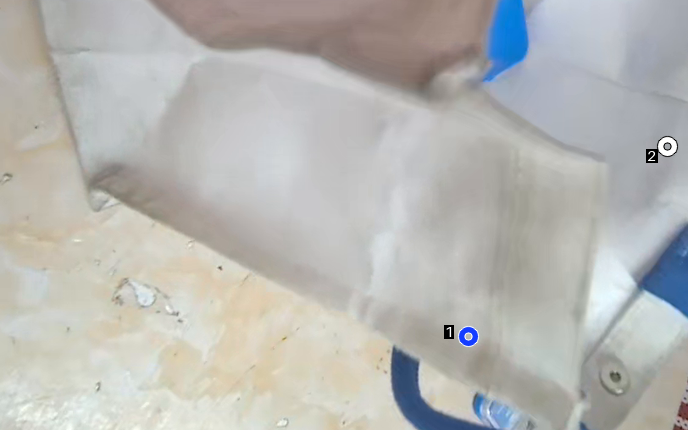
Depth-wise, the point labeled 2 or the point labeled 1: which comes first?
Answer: point labeled 1
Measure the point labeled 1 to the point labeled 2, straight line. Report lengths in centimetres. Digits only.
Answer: 20.0
